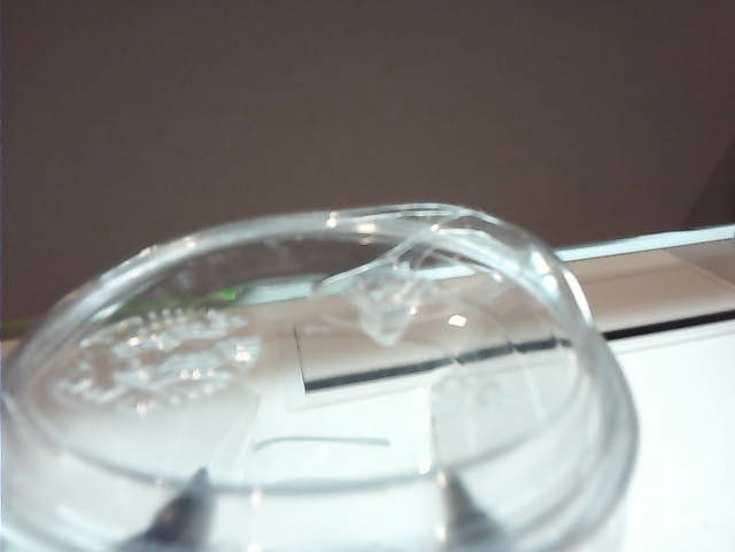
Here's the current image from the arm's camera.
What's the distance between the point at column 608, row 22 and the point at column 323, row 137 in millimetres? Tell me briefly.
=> ~245mm
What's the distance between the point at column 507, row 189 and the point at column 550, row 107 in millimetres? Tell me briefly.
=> ~75mm
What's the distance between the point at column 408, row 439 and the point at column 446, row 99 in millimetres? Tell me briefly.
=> ~265mm
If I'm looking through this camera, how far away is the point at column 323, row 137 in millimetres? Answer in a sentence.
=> It's about 406mm away.
